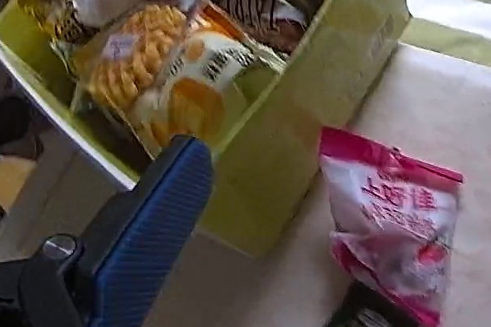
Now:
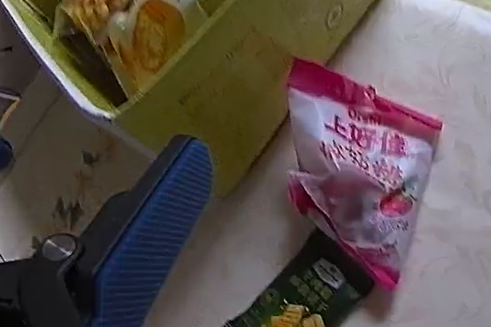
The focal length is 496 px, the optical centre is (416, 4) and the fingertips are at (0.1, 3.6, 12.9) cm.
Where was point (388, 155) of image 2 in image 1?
[419, 209]
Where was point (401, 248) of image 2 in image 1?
[440, 291]
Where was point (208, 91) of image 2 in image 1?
[254, 169]
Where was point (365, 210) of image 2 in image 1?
[404, 261]
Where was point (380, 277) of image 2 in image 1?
[423, 319]
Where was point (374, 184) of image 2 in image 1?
[412, 238]
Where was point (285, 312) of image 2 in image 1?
out of view
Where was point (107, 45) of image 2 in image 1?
[136, 123]
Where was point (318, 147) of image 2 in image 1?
[360, 210]
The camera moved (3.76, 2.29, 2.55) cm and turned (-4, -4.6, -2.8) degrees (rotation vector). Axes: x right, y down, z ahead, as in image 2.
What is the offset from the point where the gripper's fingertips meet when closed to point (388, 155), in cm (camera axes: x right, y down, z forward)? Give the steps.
In image 1: (419, 209)
Lens distortion: significant, but it mostly cancels in the depth
With the camera's turn undone = (419, 209) rotated by (4, 4.6, 2.8) degrees = (449, 171)
Parallax in x = 449 − 388 = 61 px
Pixels from centre = 449 − 416 = 33 px
Depth = (focal length × move right − pixels from centre × move ahead) ÷ parallax = (496 × 3.76 − 33 × 2.55) ÷ 61 = (1864.96 − 84.15) ÷ 61 = 1780.81 ÷ 61 = 29.2 cm
Right of the camera ≈ -1.7 cm
Down from the camera ≈ 9.2 cm
From the fingertips = (right, down, depth) − fingertips = (-1.7, 9.2, 29.2) − (0.1, 3.6, 12.9) = (-1.8, 5.6, 16.3) cm
Would the fingertips close on that exact spot? no
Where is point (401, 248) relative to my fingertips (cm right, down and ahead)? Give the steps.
In image 1: (440, 291)
Lens distortion: significant, but it mostly cancels in the depth
With the camera's turn undone = (440, 291) rotated by (4, 4.6, 2.8) degrees = (466, 250)
Parallax in x = 466 − 401 = 65 px
Pixels from centre = 466 − 416 = 50 px
Depth = (focal length × move right − pixels from centre × move ahead) ÷ parallax = (496 × 3.76 − 50 × 2.55) ÷ 65 = (1864.96 − 127.5) ÷ 65 = 1737.46 ÷ 65 = 26.7 cm
Right of the camera ≈ -0.9 cm
Down from the camera ≈ 14.4 cm
From the fingertips = (right, down, depth) − fingertips = (-0.9, 14.4, 26.7) − (0.1, 3.6, 12.9) = (-1.0, 10.8, 13.8) cm
Would the fingertips close on that exact spot? no
